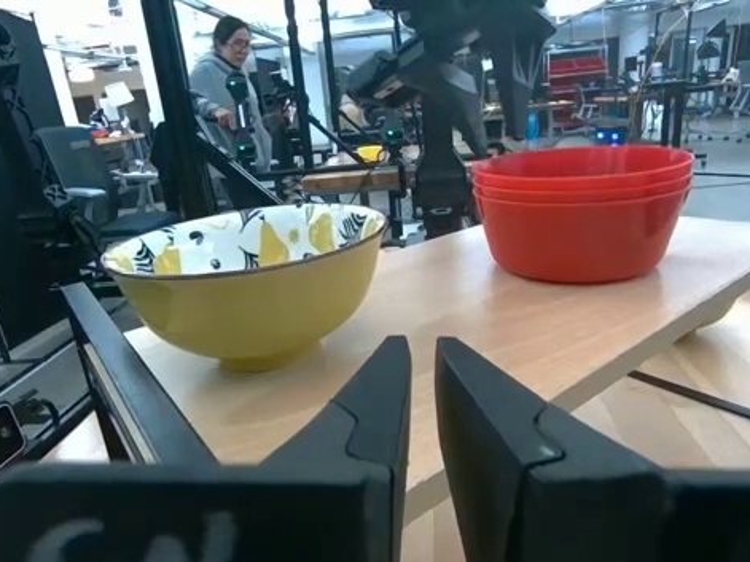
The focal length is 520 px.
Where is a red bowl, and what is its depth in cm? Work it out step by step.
Position in the image: (583, 244)
Endpoints: (487, 240), (670, 236)
Size in the image = sqrt((670 - 487)^2 + (240 - 236)^2) = 183 px
Real size ≈ 9.6 cm
Distance = focal length * real size / size in the image = 520 * 9.6 / 183 = 27.3 cm
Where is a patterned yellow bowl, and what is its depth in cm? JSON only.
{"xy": [242, 281], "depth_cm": 17.0}
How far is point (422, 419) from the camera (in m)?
0.177
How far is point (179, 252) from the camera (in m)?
0.249
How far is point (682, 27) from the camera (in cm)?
364.2
